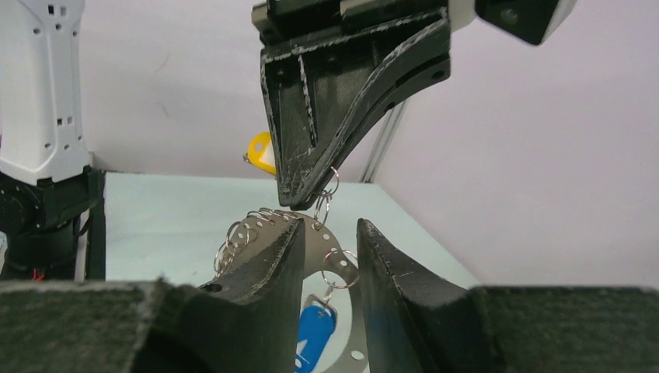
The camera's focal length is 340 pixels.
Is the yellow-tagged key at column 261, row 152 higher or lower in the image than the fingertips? higher
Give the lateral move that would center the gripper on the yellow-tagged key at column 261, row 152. left: 4.1 cm
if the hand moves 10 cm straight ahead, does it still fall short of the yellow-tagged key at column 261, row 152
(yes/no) no
